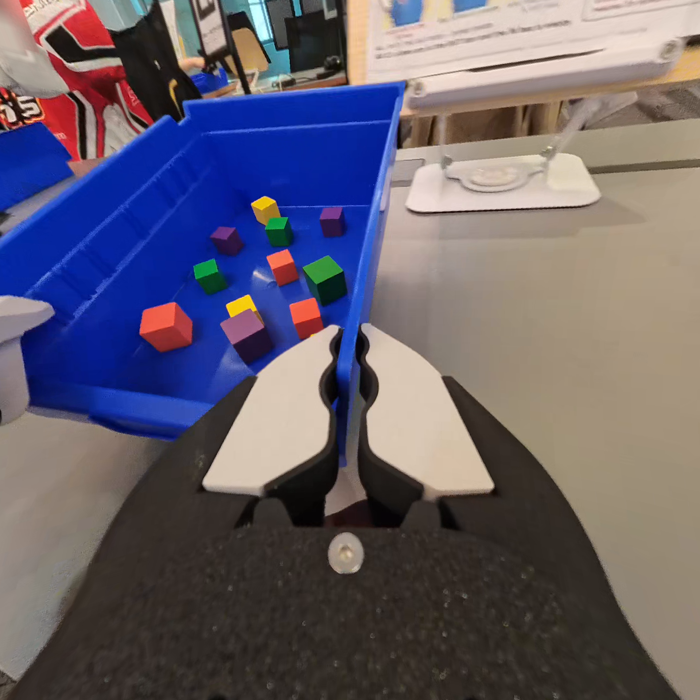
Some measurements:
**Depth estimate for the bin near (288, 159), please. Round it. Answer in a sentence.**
The bin near (288, 159) is at a depth of 30 cm.

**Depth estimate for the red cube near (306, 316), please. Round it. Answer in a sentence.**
The red cube near (306, 316) is at a depth of 21 cm.

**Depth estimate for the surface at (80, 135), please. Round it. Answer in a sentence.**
The surface at (80, 135) is at a depth of 91 cm.

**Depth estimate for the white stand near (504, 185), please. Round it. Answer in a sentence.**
The white stand near (504, 185) is at a depth of 39 cm.

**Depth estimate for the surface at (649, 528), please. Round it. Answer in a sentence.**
The surface at (649, 528) is at a depth of 15 cm.

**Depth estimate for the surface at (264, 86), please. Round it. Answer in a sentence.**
The surface at (264, 86) is at a depth of 206 cm.

